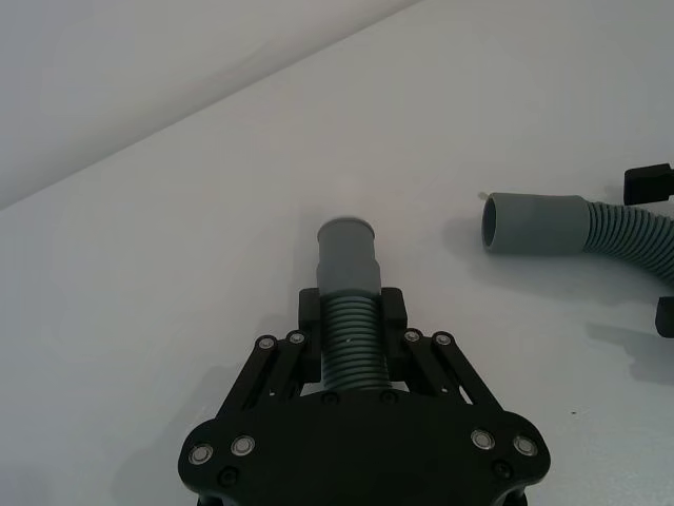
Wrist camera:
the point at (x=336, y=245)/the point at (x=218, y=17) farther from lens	The point at (x=218, y=17)
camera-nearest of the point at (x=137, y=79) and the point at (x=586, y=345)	The point at (x=586, y=345)
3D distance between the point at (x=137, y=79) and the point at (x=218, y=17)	7 centimeters
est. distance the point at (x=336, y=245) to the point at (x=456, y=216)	7 centimeters
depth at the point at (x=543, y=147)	25 centimeters
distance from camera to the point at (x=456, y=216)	21 centimeters
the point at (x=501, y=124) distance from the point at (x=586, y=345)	15 centimeters
